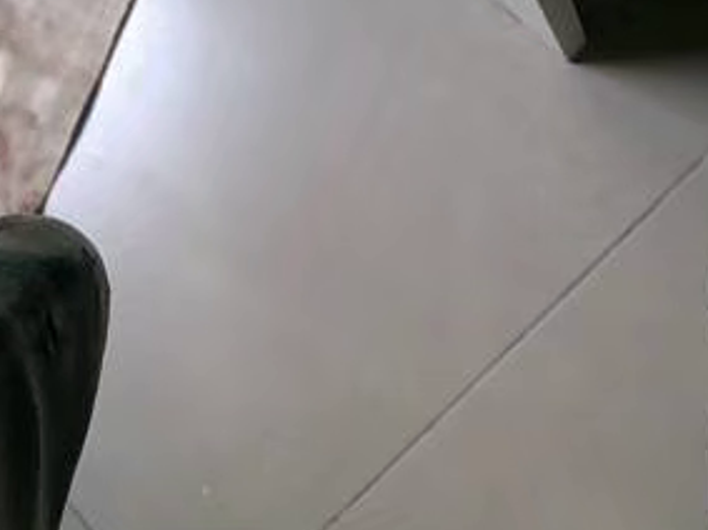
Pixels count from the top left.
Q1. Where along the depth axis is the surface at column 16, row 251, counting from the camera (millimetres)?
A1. 88

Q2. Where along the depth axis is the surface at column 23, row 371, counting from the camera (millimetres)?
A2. 76

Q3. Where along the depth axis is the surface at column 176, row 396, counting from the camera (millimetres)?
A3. 762

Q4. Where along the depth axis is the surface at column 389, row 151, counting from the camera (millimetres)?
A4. 706

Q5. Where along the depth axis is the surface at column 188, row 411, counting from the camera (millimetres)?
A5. 759

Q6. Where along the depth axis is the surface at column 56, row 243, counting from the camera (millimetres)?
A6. 93

